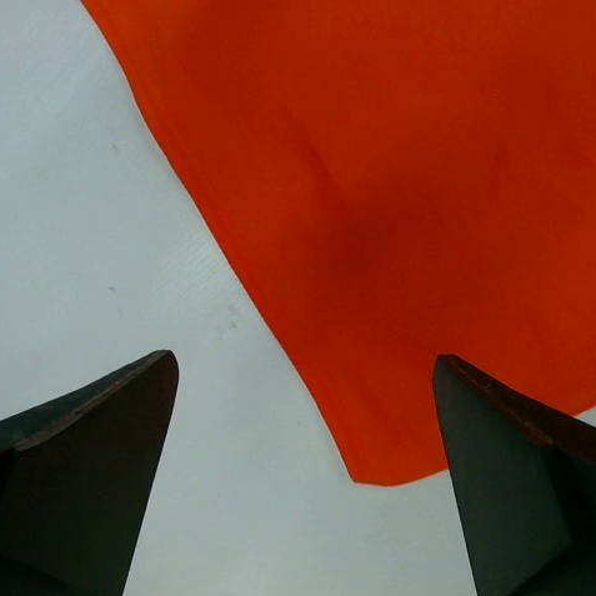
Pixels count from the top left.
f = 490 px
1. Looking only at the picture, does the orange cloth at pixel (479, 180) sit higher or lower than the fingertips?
Higher.
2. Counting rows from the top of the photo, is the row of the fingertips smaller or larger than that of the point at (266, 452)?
Smaller.
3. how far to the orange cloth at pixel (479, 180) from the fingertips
Approximately 19.1 centimeters.
